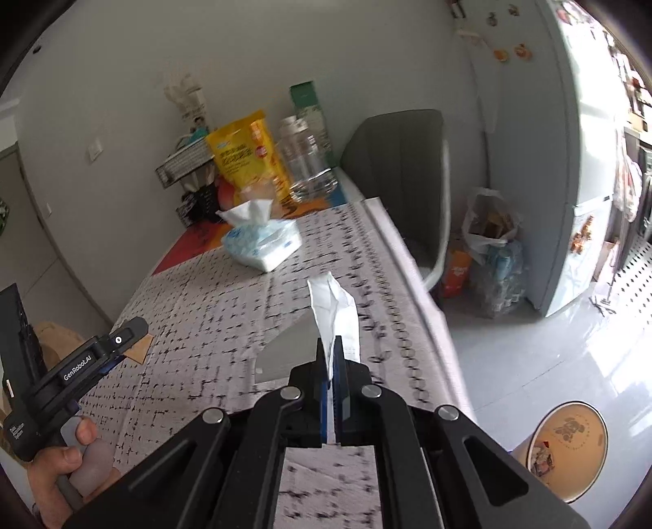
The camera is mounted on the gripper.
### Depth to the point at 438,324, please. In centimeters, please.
~25.4 centimetres

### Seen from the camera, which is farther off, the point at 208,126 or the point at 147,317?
the point at 208,126

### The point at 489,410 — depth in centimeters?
~68.9 centimetres

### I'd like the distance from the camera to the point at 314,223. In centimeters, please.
~51.7 centimetres

